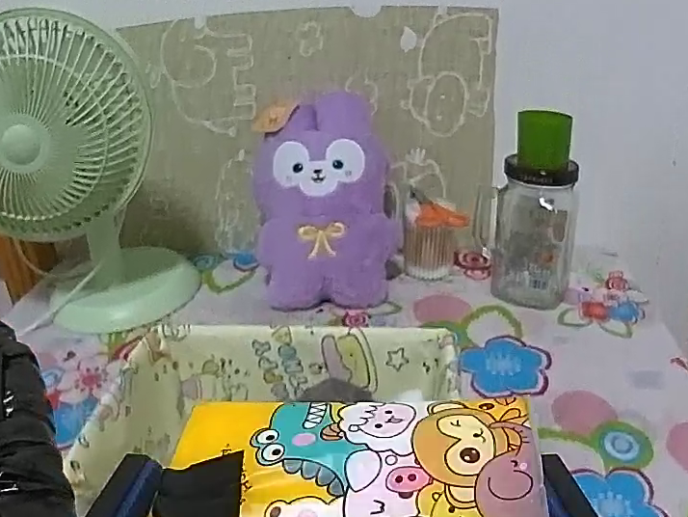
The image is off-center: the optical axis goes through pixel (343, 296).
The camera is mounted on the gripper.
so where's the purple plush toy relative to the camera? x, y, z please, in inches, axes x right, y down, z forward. -0.7, -3.6, 21.9
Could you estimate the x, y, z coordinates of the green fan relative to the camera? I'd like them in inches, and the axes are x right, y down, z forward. -9.6, -5.4, 16.8
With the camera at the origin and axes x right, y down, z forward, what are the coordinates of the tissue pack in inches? 0.4, 1.3, 3.9
